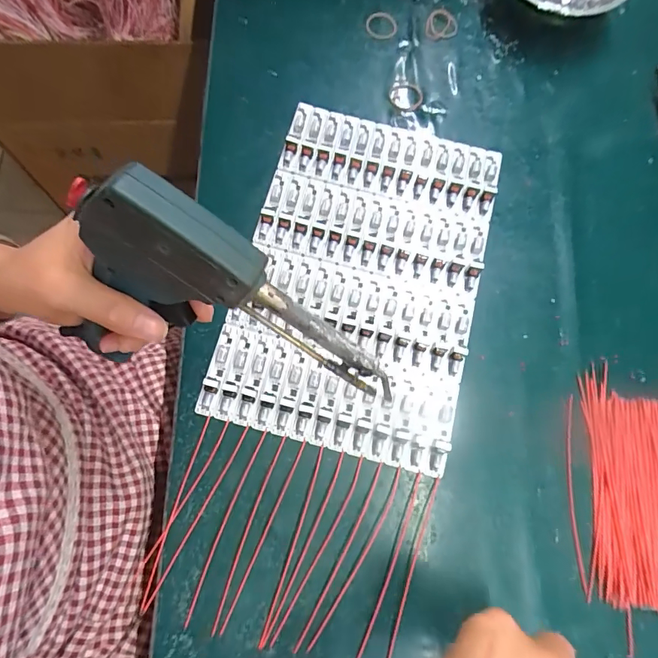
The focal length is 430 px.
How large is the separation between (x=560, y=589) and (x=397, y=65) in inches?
18.56

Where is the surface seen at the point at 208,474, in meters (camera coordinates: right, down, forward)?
(-0.090, 0.110, 0.308)

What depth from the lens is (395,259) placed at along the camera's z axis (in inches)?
14.52

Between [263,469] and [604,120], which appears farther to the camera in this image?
[604,120]

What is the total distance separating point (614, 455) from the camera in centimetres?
32.3

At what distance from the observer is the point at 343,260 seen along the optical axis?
1.213 feet

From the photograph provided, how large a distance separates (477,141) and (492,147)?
0.015 m

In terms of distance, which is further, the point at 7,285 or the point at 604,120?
the point at 604,120

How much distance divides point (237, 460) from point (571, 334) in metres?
0.286

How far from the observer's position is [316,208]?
1.254 ft

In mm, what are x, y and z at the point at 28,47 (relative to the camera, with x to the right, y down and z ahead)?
(-455, -420, 674)

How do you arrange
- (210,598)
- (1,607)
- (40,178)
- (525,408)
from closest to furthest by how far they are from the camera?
(1,607), (210,598), (525,408), (40,178)

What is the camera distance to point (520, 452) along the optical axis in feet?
1.063

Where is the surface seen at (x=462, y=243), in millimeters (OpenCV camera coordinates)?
(112, -71, 375)

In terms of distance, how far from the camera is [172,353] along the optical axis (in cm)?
46.4

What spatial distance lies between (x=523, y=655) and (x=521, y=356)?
0.216 m

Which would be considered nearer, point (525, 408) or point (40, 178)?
point (525, 408)

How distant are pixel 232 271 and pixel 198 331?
0.476 feet

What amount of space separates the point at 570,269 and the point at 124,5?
109.4 centimetres

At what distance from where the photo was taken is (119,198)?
19.6cm

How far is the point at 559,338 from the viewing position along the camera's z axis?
0.354 metres

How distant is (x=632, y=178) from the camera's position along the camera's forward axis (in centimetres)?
40.1

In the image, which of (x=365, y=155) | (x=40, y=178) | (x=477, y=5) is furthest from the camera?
(x=40, y=178)
